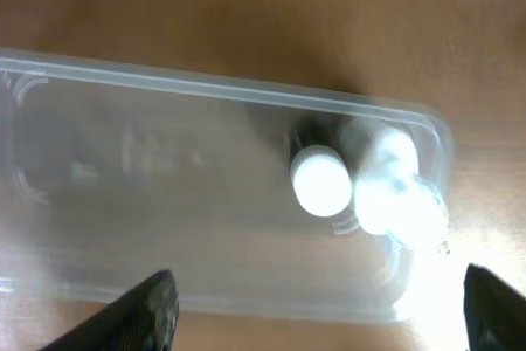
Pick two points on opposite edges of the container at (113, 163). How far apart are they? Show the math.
True size ≈ 17.1 cm
Opposite edges: (173, 272), (196, 74)
Size in pixels = √((196 - 173)² + (272 - 74)²) = 199 px
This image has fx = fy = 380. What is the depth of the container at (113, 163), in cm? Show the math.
Depth = focal length × true size / size in pixels = 380 × 17.1 / 199 = 32.7 cm
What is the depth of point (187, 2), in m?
0.28
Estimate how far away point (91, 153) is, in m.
0.30
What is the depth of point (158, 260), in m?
0.32
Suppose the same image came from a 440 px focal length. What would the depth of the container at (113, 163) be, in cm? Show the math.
Depth = focal length × true size / size in pixels = 440 × 17.1 / 199 = 37.8 cm
